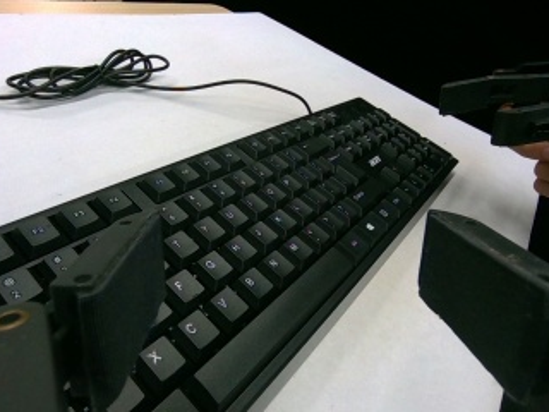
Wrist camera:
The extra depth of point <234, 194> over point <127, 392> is nine centimetres.
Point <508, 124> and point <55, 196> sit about twenty-eight centimetres from each other.
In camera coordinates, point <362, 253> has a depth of twenty-two centimetres.
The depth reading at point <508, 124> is twenty-four centimetres.
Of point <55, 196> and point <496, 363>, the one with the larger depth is point <55, 196>.
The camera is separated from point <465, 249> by eight centimetres.
